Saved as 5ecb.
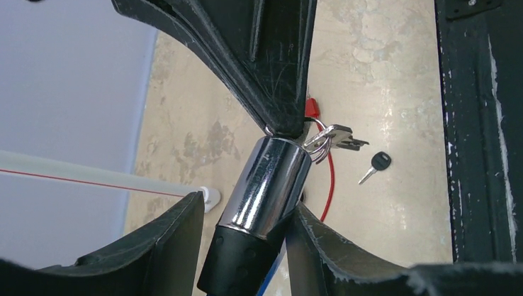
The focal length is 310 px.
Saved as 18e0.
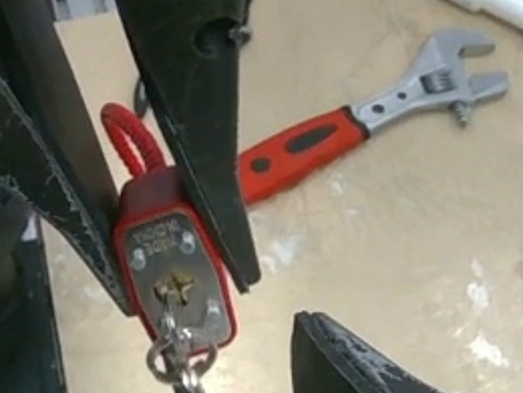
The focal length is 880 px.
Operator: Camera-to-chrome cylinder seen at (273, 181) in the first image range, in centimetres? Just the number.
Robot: 10.7
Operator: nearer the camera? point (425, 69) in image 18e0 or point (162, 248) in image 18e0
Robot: point (162, 248) in image 18e0
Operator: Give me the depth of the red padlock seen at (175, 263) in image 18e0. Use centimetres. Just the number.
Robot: 17.6
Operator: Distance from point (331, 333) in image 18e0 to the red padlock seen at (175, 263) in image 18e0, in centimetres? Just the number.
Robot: 5.2
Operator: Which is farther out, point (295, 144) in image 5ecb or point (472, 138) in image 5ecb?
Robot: point (472, 138) in image 5ecb
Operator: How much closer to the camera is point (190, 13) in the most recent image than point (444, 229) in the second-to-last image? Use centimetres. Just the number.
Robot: 28.2
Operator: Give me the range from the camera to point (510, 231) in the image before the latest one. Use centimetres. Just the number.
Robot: 37.7
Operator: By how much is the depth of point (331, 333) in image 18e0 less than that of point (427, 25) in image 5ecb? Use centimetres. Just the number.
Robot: 36.8
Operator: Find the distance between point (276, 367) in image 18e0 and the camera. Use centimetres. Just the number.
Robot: 52.8
